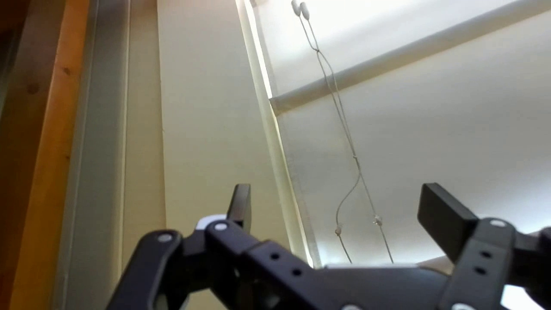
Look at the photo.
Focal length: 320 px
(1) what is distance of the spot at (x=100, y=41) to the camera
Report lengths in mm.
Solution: The camera is 592 millimetres from the spot at (x=100, y=41).
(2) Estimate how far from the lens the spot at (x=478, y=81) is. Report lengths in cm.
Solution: Roughly 32.6 centimetres.
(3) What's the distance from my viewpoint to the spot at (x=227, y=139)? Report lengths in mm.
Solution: 396 millimetres, roughly.
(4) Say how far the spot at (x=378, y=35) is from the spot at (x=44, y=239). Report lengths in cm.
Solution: ~44.7 centimetres
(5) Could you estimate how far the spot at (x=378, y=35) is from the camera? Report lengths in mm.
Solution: It's roughly 404 millimetres from the lens.
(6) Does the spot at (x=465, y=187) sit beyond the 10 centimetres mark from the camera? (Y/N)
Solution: Y.
